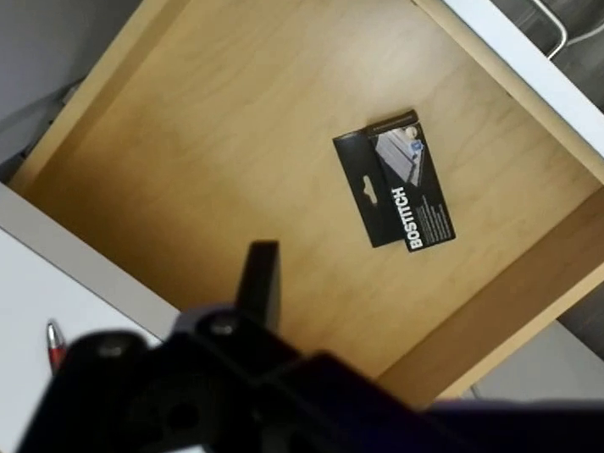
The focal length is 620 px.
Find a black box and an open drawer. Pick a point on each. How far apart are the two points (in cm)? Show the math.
Black box: pixel (391, 180), depth ≈ 50.9 cm
Open drawer: pixel (257, 91), depth ≈ 50.3 cm
Offset in the image plane ≈ 13.1 cm
Depth offset = 50.9 - 50.3 = 0.6 cm
Total distance = sqrt(offset in the image plane^2 + depth offset^2) = sqrt(13.1^2 + 0.6^2) = 13.1 cm
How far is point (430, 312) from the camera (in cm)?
58.6
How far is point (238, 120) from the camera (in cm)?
51.3
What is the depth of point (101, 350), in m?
0.105
